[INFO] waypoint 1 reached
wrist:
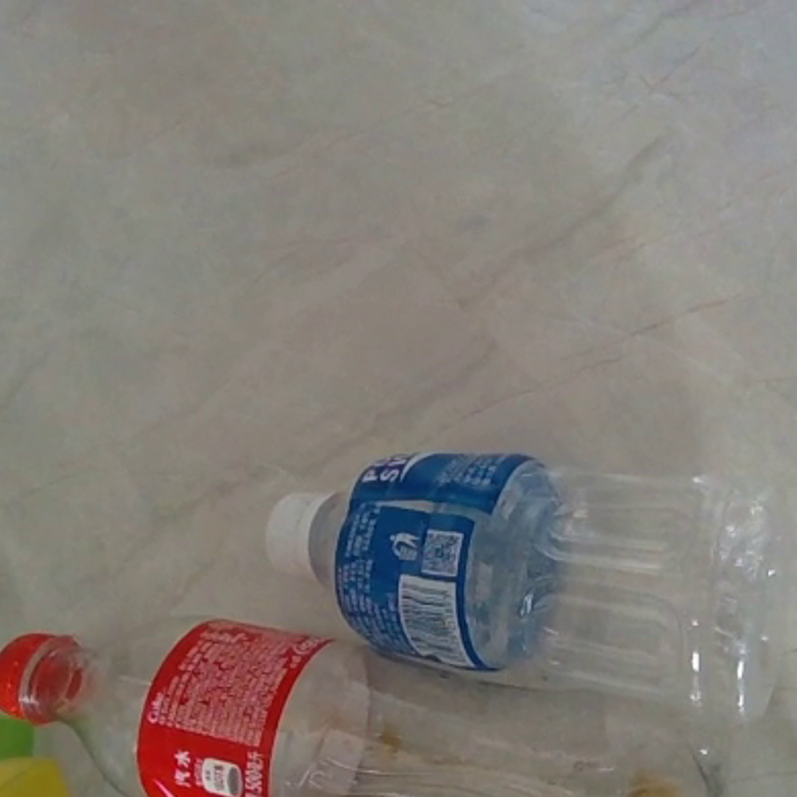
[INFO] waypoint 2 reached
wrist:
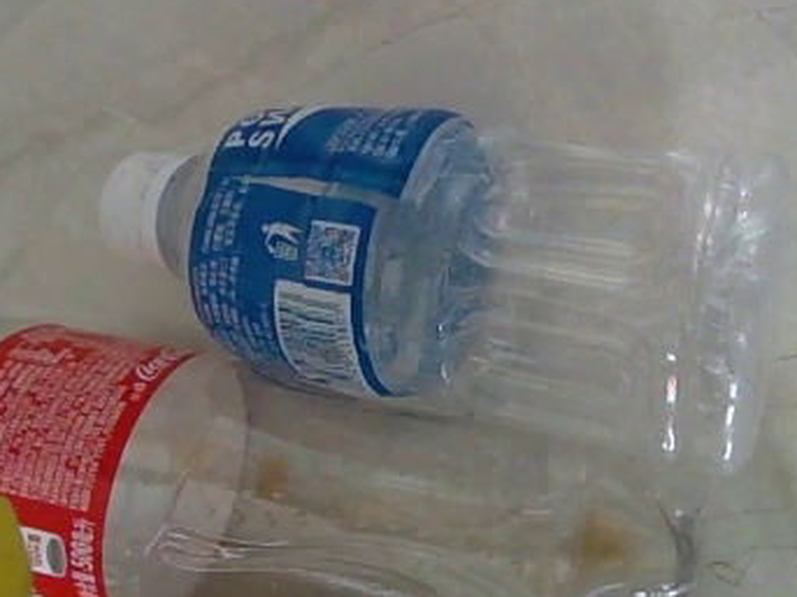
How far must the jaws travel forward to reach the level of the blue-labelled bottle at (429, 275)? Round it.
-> 3 inches
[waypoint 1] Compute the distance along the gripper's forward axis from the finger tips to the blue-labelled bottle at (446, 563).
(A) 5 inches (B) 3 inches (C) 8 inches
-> (A)
